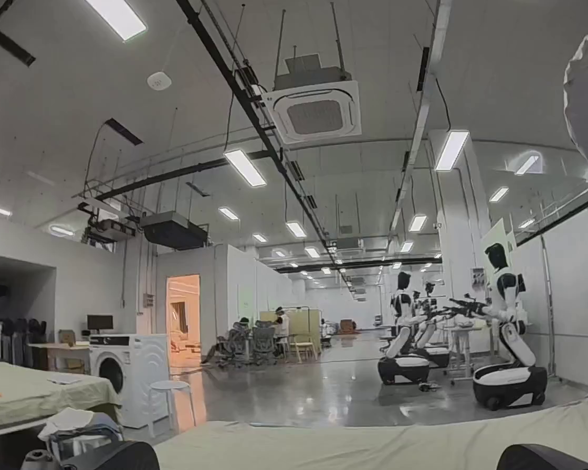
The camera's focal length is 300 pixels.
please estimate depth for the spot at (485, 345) 4.35 m.
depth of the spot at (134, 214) 7.57 m.
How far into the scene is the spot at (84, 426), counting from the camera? 0.87 m.
